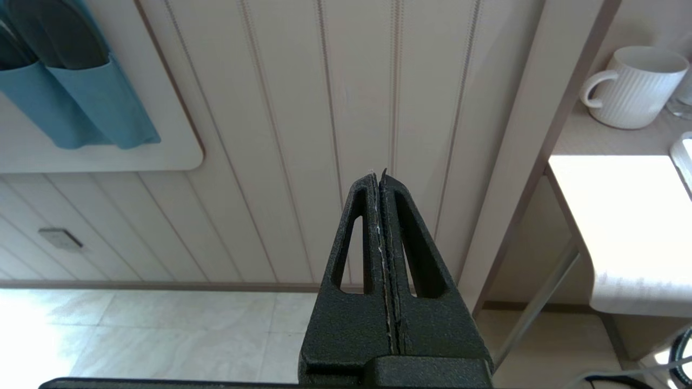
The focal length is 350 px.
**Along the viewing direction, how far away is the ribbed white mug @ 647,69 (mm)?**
490 millimetres.

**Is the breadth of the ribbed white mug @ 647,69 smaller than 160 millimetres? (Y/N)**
Y.

